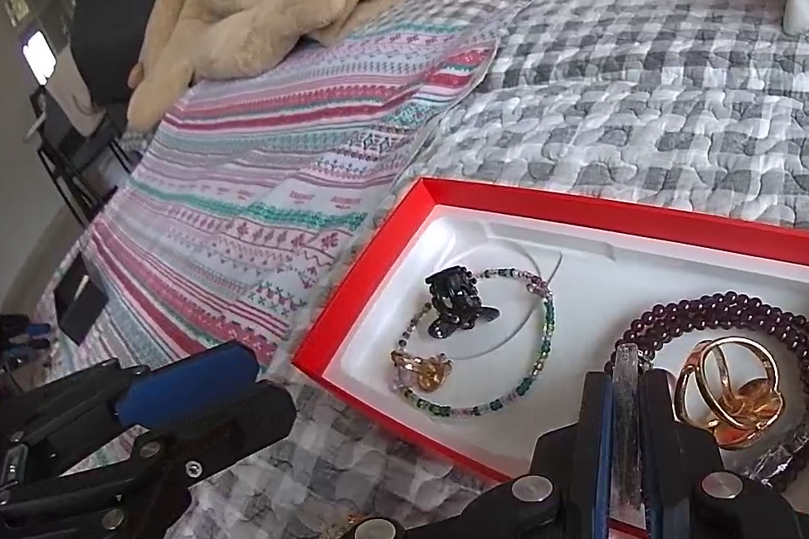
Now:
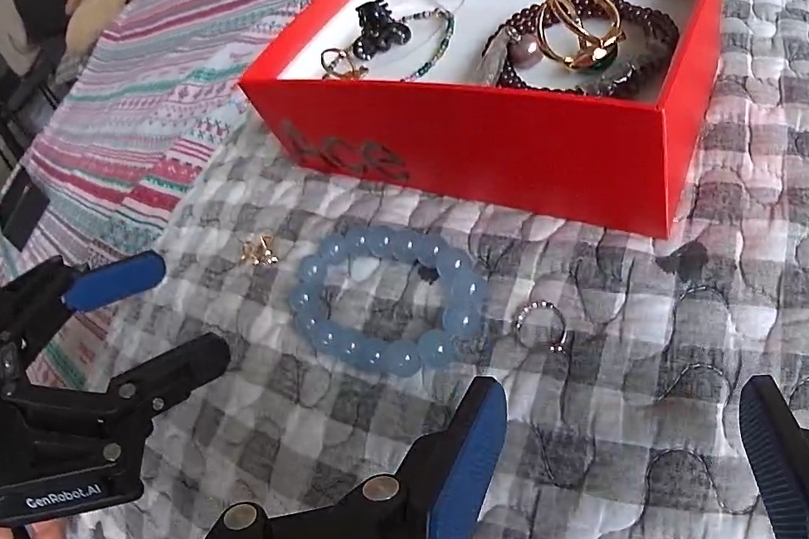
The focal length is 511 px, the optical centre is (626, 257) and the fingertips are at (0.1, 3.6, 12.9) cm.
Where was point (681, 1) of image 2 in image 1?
out of view
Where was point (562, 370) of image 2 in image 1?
out of view
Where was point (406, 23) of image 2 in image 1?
[492, 298]
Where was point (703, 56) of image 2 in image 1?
out of view
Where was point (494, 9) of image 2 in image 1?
[603, 285]
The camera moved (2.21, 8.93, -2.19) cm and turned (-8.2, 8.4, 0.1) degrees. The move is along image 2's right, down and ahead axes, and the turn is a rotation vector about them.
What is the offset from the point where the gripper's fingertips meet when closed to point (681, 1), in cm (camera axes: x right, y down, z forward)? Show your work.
Match in image 1: out of view, so can't triangulate
Depth ~ 17.0 cm
Right of the camera ~ 2.0 cm
Down from the camera ~ -9.4 cm
Offset = (right, down, depth) - fingertips = (2.0, -9.4, 17.0) - (0.1, 3.6, 12.9) = (1.9, -13.0, 4.1) cm
Would closing now pinch that exact spot? no
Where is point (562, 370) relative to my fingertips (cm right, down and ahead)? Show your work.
Match in image 1: out of view, so can't triangulate
Depth ~ 14.6 cm
Right of the camera = (x - centre x) * depth / focal length = (562 - 626) * 14.6 / 511 = -1.8 cm
Down from the camera = (y - centre y) * depth / focal length = (370 - 257) * 14.6 / 511 = 3.2 cm
Offset = (right, down, depth) - fingertips = (-1.8, 3.2, 14.6) - (0.1, 3.6, 12.9) = (-1.9, -0.4, 1.7) cm
Would closing now pinch that exact spot? no
